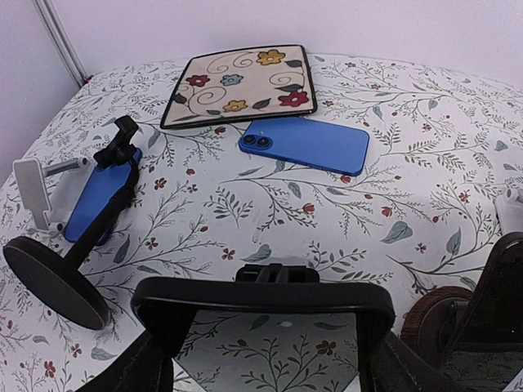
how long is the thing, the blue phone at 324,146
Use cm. 14.4 cm
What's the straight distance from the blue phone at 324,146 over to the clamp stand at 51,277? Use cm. 29.0 cm
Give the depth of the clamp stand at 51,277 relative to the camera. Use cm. 15.7 cm
